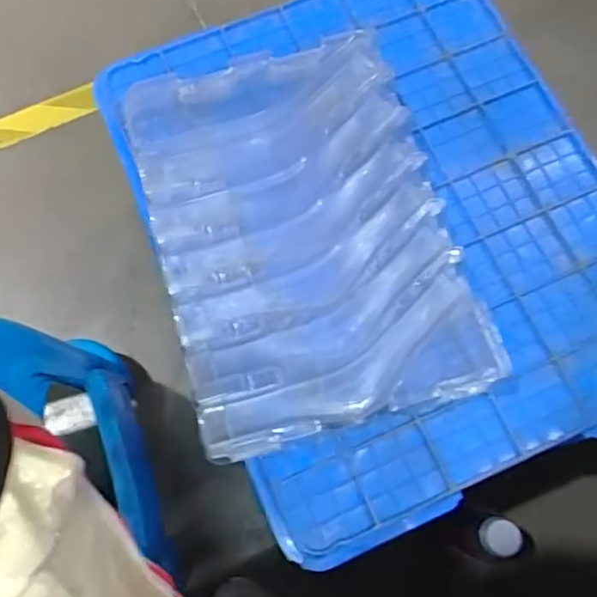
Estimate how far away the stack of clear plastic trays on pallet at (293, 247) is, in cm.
65.2
